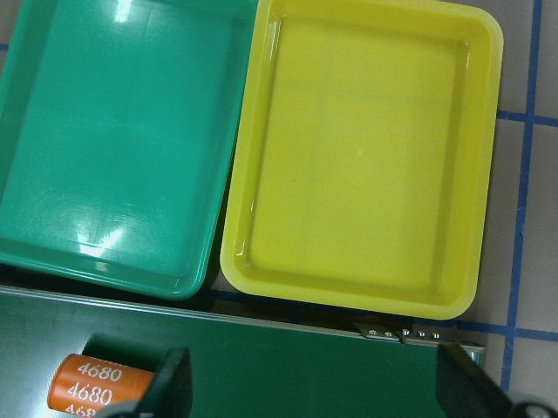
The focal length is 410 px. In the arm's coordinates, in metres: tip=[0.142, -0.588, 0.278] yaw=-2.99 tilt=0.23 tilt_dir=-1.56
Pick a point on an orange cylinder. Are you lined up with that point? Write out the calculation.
Orange cylinder: pixel (88, 383)
Going straight down, the gripper lands at: (286, 296)
Offset right in the picture ≈ -0.171 m
Offset up in the picture ≈ -0.065 m
Picture right, in the arm's axes = (cos(yaw), sin(yaw)) = (cos(-2.99), sin(-2.99)) = (-0.989, -0.151)
Picture up, in the arm's axes = (-sin(yaw), cos(yaw)) = (0.151, -0.989)
Move = offset right · picture right + offset up · picture up = -0.171 · (-0.989, -0.151) + (-0.065) · (0.151, -0.989) = (0.159, 0.090) m
New position = tip + move = (0.142, -0.588) + (0.159, 0.090) = (0.301, -0.498) m
Distance to move = √(0.159² + 0.090²) = 0.183 m
Lined up (within 0.02 m)? 0.183 ≥ 0.02, so no
